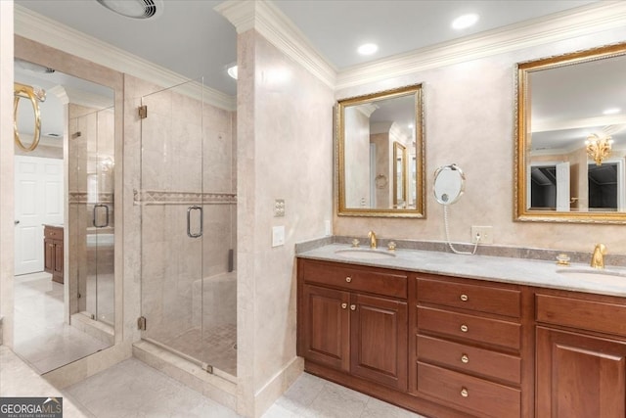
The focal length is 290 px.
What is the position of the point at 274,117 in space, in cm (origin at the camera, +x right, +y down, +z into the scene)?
(-25, -60, 188)

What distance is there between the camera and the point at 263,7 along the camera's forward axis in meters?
1.70

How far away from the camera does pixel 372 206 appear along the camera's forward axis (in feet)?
8.18

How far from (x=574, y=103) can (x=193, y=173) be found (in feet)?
9.95

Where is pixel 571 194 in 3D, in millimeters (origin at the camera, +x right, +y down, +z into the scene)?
(1657, -94, 1839)

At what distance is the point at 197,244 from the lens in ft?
9.41

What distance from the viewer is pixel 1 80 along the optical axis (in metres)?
0.80

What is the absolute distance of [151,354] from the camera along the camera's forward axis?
2.25m

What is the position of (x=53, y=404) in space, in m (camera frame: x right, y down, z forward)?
(-0.53, 0.40, 0.59)

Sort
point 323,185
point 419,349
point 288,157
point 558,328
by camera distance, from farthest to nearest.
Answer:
point 323,185 → point 288,157 → point 419,349 → point 558,328

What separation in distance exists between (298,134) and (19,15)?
5.96 feet

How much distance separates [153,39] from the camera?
2090 mm

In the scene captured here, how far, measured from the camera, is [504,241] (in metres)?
2.00

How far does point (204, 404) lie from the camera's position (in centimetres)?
184

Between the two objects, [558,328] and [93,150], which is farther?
[93,150]

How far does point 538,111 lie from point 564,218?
728 millimetres

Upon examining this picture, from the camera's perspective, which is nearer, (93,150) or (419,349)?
(419,349)

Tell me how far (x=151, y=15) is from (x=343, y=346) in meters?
2.48

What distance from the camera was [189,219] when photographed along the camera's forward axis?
280 cm

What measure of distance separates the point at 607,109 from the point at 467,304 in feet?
4.94

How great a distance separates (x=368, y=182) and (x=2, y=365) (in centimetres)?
228

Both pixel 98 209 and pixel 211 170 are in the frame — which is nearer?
pixel 98 209

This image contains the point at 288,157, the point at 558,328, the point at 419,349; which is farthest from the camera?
the point at 288,157
